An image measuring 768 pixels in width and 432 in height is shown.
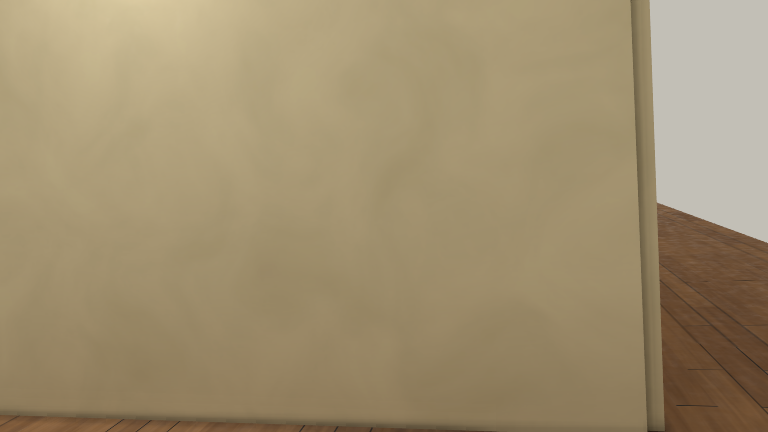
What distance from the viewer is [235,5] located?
4.941 ft

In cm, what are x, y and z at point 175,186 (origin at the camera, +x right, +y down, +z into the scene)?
(-64.7, -9.2, 162.5)

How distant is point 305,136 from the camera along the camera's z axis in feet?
4.947

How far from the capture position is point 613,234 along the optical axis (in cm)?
135.1

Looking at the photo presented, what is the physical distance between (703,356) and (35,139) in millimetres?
2404

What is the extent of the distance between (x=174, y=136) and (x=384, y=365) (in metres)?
0.941

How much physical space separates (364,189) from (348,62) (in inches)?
13.98

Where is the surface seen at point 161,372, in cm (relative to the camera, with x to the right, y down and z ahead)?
(-73.3, 51.6, 172.4)

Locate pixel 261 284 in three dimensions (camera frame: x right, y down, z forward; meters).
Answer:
(-0.374, 0.209, 1.600)

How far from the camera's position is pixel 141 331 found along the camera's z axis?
5.650ft

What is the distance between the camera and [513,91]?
4.470 ft

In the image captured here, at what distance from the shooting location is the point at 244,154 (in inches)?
61.35

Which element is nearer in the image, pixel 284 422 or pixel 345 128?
pixel 345 128

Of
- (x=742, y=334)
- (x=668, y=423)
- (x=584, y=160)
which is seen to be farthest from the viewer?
(x=742, y=334)

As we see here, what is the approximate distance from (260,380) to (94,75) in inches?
42.88

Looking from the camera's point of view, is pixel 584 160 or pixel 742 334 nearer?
pixel 584 160

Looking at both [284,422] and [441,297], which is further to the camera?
[284,422]

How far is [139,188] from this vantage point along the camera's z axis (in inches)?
65.17

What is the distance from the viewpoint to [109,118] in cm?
164.8

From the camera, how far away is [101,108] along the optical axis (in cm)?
165.0

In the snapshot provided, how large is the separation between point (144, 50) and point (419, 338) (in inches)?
47.04

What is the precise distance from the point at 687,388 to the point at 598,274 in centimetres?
60.7

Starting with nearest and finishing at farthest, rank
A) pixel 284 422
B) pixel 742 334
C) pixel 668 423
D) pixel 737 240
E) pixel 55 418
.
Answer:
pixel 668 423
pixel 284 422
pixel 55 418
pixel 742 334
pixel 737 240
